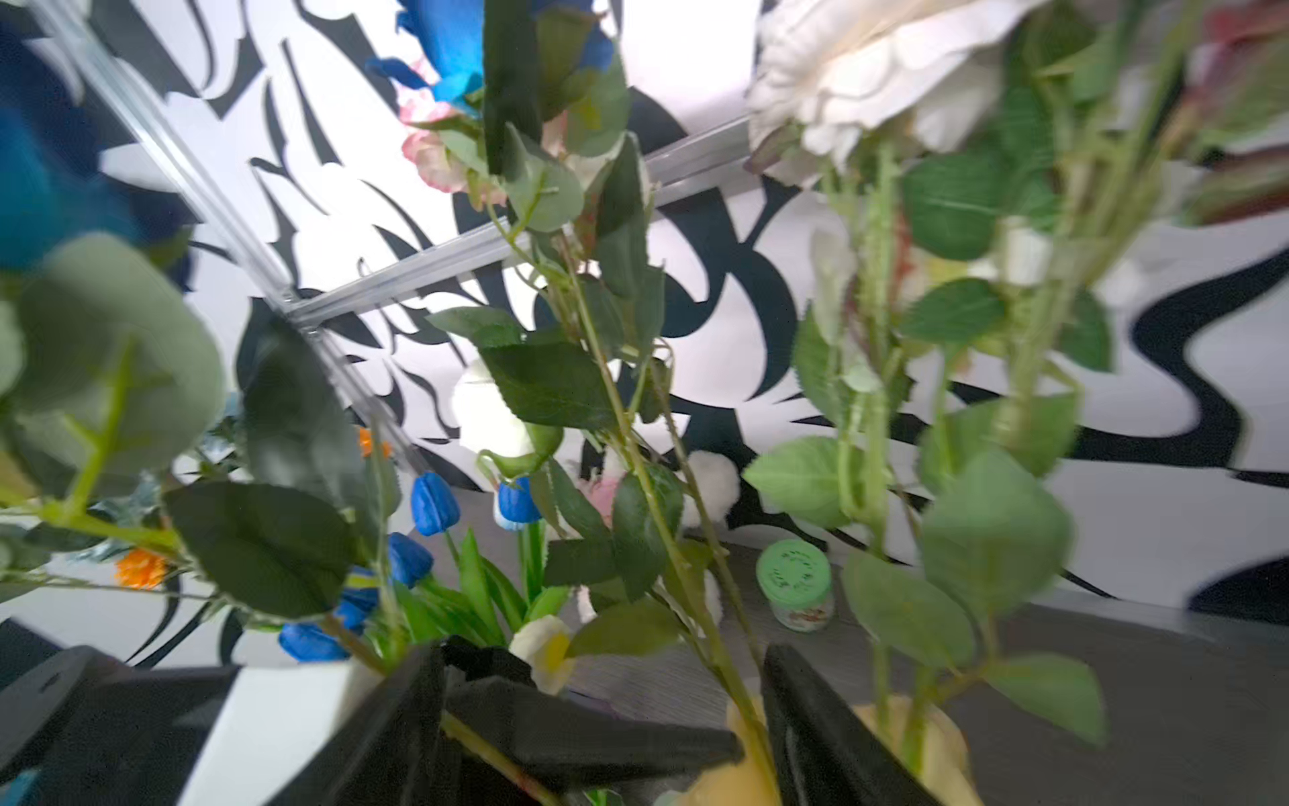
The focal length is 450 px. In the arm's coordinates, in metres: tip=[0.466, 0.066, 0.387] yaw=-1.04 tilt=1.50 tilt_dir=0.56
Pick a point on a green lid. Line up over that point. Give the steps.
Green lid: pixel (795, 584)
Going straight down, the gripper lands at: (692, 772)
Gap right in the picture ≈ 0.054 m
Gap up in the picture ≈ 0.236 m
Picture right, in the arm's axes = (cos(yaw), sin(yaw)) = (cos(-1.04), sin(-1.04)) = (0.506, -0.862)
Picture up, in the arm's axes = (-sin(yaw), cos(yaw)) = (0.862, 0.506)
Move = gap right * picture right + gap up * picture up = 0.054 * (0.506, -0.862) + 0.236 * (0.862, 0.506) = (0.231, 0.073) m
New position = tip + move = (0.466, 0.066) + (0.231, 0.073) = (0.697, 0.139) m
Length of the move = sqrt(0.231^2 + 0.073^2) = 0.242 m
Lined up to begin with (within 0.02 m)? 0.242 >= 0.02, so no
